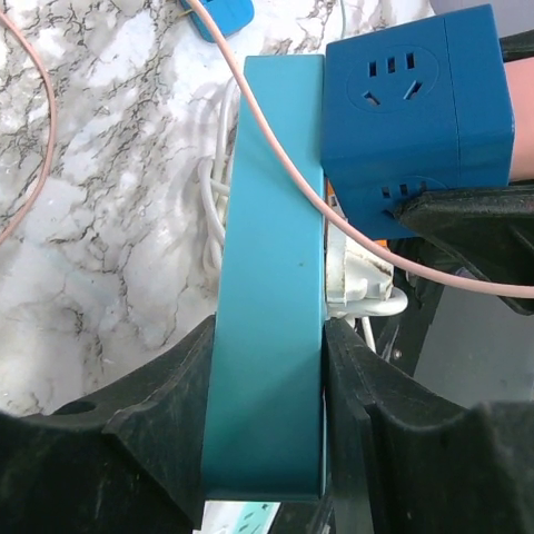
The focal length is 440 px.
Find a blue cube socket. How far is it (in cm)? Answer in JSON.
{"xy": [415, 100], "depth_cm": 13.8}
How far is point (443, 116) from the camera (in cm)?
13.3
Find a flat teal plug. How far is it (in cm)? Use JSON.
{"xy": [270, 278], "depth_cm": 13.0}
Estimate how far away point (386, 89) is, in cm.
14.3
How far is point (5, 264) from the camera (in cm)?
24.2
